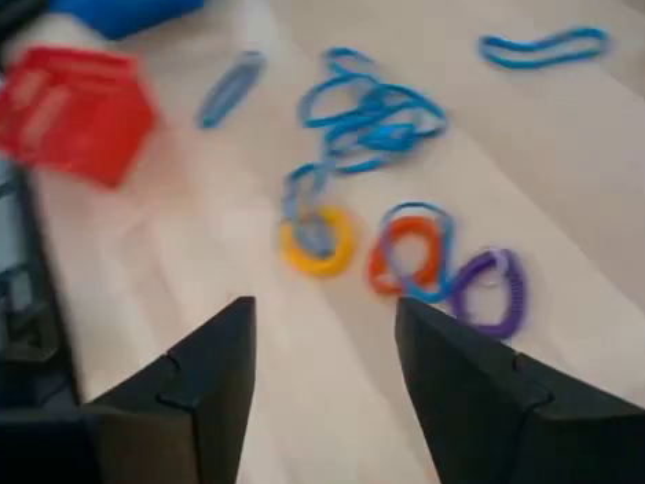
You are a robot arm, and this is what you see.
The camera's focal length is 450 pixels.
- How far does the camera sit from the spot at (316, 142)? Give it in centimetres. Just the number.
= 34.8
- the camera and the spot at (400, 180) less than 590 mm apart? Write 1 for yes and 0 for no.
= 1
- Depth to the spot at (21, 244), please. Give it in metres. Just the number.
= 0.389
